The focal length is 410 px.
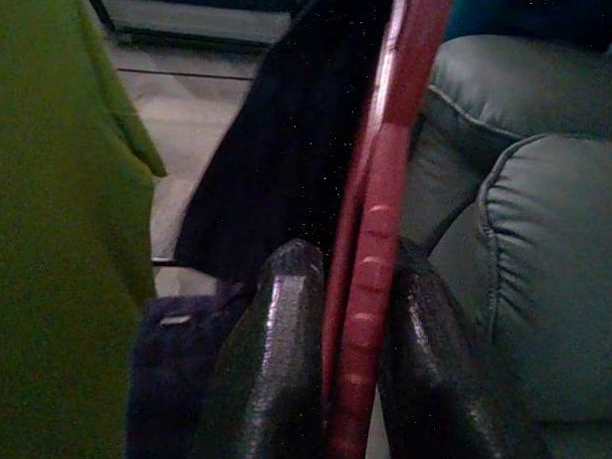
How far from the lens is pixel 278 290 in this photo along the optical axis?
0.068 m

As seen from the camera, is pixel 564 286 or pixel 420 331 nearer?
pixel 420 331

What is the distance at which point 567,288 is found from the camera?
27.5 centimetres

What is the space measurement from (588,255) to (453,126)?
0.176 metres

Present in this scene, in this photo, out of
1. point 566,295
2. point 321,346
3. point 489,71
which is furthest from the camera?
point 489,71

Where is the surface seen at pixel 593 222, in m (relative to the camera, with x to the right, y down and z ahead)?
(0.210, -0.005, 0.289)

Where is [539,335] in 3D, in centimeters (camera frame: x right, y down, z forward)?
(16.0, 7.3, 27.4)

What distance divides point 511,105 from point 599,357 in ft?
0.747

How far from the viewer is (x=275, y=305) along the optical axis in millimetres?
65

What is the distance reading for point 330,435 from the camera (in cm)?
6.5

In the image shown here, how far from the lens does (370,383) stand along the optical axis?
2.55 inches

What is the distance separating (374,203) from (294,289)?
20 mm

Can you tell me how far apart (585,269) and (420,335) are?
0.915 ft

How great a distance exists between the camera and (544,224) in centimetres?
29.5

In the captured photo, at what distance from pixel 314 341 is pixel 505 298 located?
0.895 feet

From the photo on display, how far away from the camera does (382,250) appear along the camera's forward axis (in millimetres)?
66

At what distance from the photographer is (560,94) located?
0.385 metres

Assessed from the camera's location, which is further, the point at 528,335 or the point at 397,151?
the point at 528,335

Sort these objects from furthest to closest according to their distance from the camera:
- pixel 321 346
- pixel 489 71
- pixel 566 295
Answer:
pixel 489 71 → pixel 566 295 → pixel 321 346

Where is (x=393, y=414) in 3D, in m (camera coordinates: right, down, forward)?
(0.014, 0.029, 0.064)

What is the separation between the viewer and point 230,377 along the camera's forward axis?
6.1 cm

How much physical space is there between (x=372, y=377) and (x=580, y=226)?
29.4cm

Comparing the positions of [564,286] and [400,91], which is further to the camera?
[564,286]
